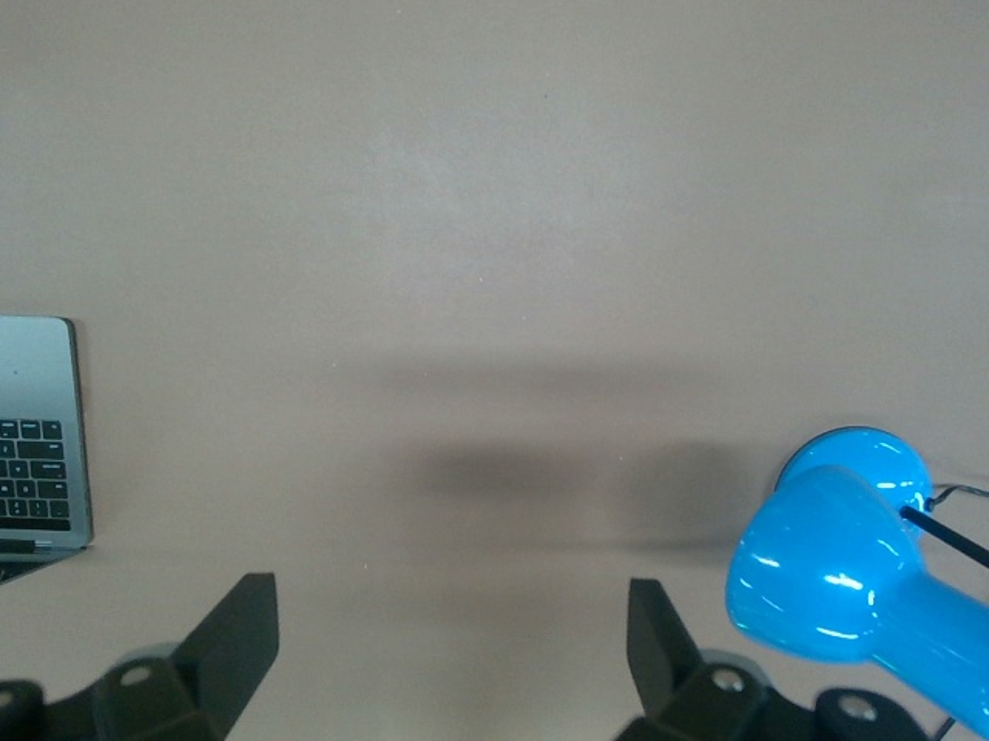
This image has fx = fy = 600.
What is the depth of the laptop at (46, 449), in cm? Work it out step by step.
Physical size ≈ 22.9 cm
Endpoints: (46, 317), (46, 564)
Size in pixels = 564 - 317 = 247 px
Depth = focal length * physical size / size in pixels = 600 * 22.9 / 247 = 55.6 cm
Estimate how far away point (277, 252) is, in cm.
50.9
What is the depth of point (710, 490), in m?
0.545
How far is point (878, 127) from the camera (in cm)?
49.2
